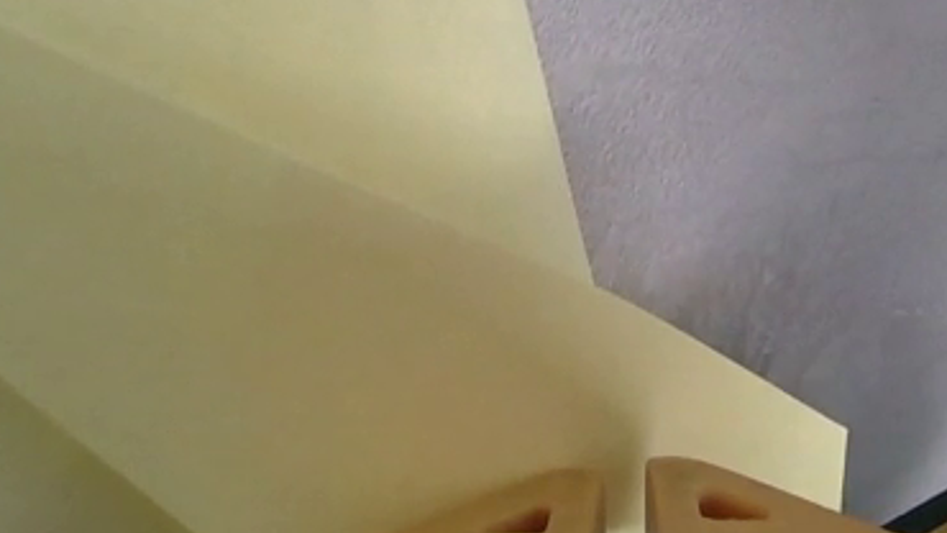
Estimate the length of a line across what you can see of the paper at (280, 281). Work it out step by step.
True size ≈ 3.8 cm
Edges: (124, 480), (381, 154)
Size in the image = √((381 - 124)² + (480 - 154)²) = 415 px
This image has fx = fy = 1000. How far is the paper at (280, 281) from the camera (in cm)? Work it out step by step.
Depth = focal length · true size / size in the image = 1000 · 3.8 / 415 = 9.2 cm
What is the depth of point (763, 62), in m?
0.15
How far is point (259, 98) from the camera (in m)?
0.09
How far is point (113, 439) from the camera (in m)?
0.09
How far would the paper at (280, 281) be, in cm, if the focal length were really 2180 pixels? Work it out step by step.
Depth = focal length · true size / size in the image = 2180 · 3.8 / 415 = 20.0 cm
